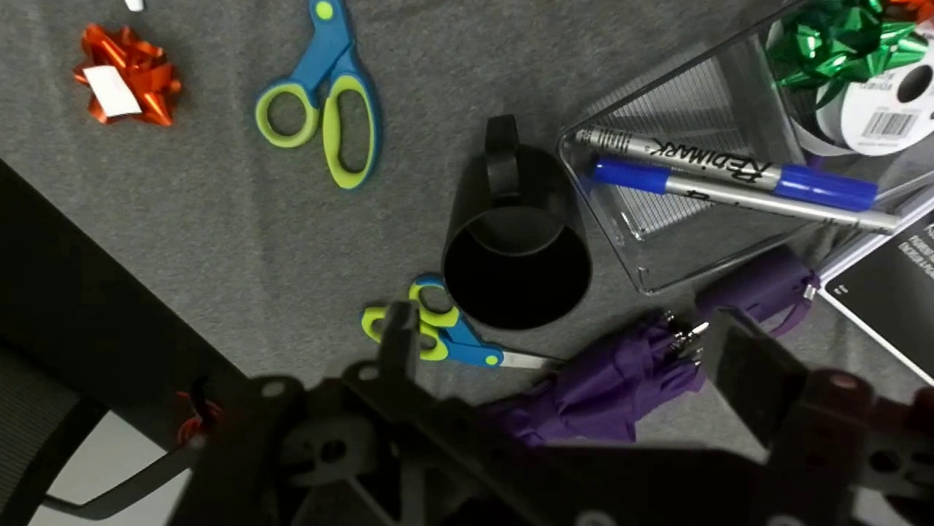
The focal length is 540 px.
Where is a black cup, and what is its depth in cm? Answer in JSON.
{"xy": [516, 256], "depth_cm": 36.2}
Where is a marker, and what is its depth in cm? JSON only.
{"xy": [792, 181], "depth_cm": 29.1}
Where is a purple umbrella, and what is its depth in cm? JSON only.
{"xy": [621, 378], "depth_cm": 41.4}
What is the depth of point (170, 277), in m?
0.45
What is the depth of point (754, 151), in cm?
34.2
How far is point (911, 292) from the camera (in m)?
0.37
